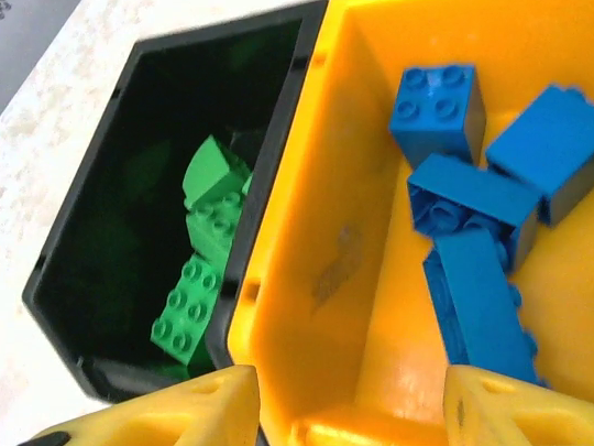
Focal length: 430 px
Q1. Does the black bin @ [139, 142] have to be shifted right or left in the frame to come in line with the gripper?
A1. Right

Q2. What 3D move in camera directions (left/right, up/down, forward/back) takes the orange-yellow bin @ [360, 219] to the position of the black bin @ [139, 142]? Give it in centimeters.
A2. Left: 11.3 cm, then up: 4.0 cm, then forward: 4.1 cm

